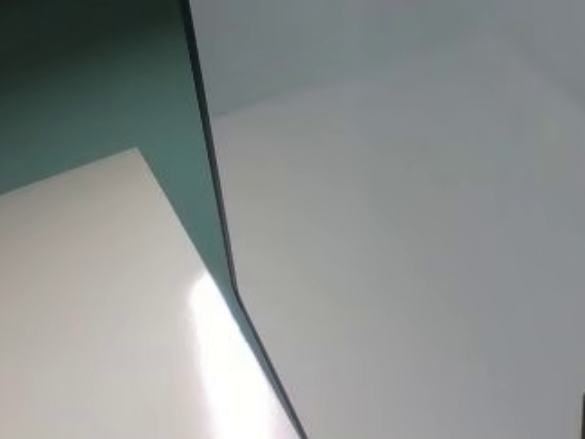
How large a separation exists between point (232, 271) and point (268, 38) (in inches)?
19.16

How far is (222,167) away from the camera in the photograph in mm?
813

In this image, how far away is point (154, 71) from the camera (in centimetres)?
210.5

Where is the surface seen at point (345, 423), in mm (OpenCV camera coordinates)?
(35, 133, 708)

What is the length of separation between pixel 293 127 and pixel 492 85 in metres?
0.256

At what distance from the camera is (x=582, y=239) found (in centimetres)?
26.9

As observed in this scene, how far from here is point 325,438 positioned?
837 millimetres

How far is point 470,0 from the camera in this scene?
283 mm

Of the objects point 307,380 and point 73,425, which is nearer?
point 307,380

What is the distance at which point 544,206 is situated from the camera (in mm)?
283

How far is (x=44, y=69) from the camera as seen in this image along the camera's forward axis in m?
2.126

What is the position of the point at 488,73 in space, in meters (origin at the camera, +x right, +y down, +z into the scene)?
(0.052, -0.039, 0.288)

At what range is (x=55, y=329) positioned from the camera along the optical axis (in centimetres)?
166.3

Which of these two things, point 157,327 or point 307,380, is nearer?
point 307,380

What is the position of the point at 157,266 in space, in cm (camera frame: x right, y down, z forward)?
(-21.0, 7.4, 172.9)

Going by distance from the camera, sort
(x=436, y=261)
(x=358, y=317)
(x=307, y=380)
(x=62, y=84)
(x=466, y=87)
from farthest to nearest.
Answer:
1. (x=62, y=84)
2. (x=307, y=380)
3. (x=358, y=317)
4. (x=436, y=261)
5. (x=466, y=87)

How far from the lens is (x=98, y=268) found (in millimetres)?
1738

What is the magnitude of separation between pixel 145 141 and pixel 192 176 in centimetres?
12.3

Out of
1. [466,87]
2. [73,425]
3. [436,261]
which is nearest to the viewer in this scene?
[466,87]

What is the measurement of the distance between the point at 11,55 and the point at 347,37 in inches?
73.19

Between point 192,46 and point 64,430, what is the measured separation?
0.929m

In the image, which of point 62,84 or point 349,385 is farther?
point 62,84

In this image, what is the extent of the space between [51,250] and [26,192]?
0.490 ft
